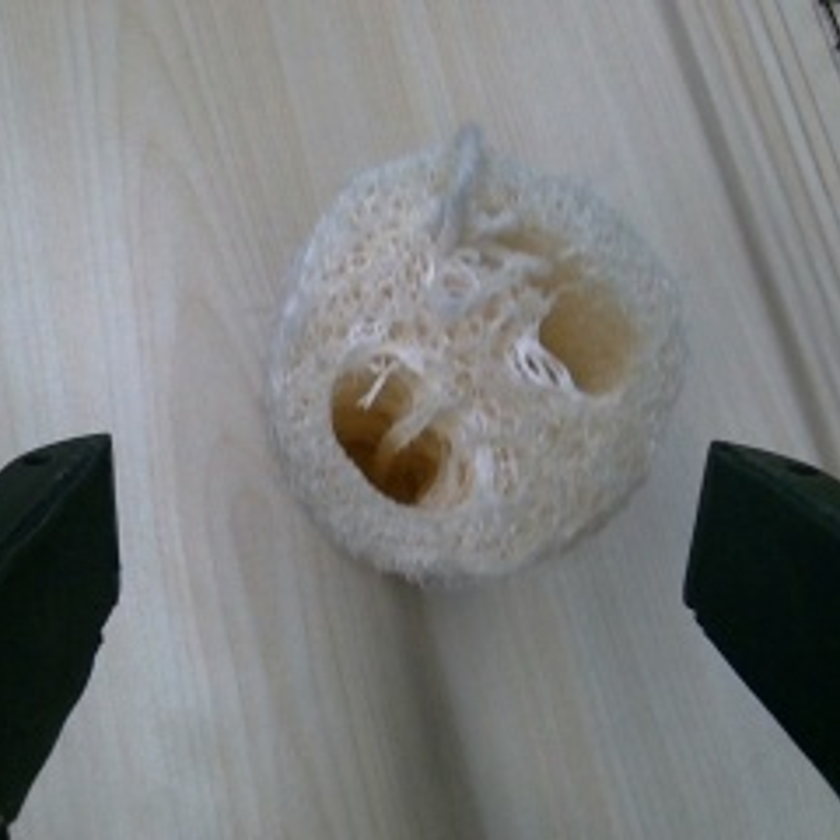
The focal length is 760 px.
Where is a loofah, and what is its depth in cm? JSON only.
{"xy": [477, 418], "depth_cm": 10.8}
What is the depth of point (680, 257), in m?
0.187
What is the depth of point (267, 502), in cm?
18.4
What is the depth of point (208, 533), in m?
0.183
